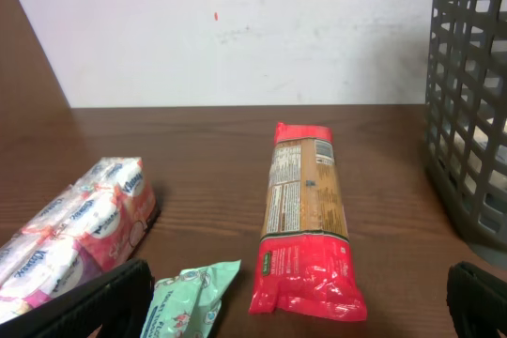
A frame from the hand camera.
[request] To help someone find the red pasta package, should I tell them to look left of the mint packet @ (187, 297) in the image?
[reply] no
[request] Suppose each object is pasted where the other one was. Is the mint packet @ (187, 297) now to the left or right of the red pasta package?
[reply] right
